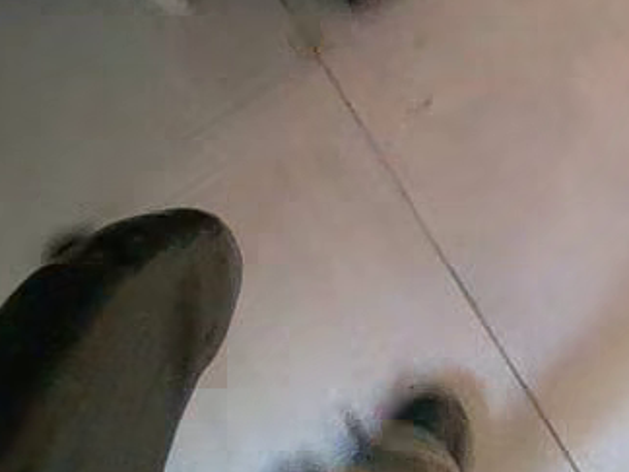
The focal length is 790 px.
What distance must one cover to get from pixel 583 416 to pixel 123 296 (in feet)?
1.963

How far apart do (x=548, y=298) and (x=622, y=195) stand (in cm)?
10.2

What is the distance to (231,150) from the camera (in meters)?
0.694

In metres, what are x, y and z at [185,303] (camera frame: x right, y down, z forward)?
(-0.014, 0.007, 0.090)

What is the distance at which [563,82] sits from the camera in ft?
2.028

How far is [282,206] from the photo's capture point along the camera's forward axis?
0.680 m

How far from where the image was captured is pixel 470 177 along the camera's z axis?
638 mm

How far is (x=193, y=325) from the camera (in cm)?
9.2

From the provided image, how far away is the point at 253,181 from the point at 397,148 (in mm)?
128

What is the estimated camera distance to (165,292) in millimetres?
85

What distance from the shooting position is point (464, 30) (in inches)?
25.19

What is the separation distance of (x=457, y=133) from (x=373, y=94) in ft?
0.259

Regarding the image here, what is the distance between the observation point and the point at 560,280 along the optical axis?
2.032ft

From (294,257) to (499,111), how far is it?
0.694ft

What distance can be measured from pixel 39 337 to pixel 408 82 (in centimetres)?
60.8

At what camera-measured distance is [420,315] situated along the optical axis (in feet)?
2.124

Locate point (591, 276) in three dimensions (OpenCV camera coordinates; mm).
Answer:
(221, 33, 613)

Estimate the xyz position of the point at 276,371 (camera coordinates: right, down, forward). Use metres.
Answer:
(-0.029, 0.112, 0.676)
